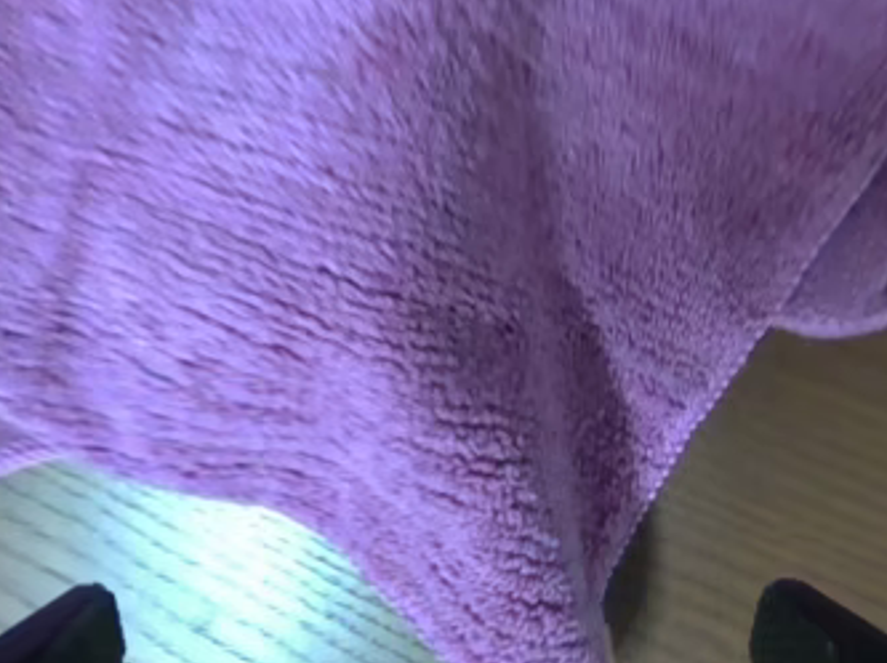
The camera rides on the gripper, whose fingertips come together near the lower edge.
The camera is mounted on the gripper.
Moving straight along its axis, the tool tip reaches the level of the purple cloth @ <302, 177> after 94 millimetres.
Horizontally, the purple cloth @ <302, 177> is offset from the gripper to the left.
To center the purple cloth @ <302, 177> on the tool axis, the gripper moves 25 millimetres left and 28 millimetres up.
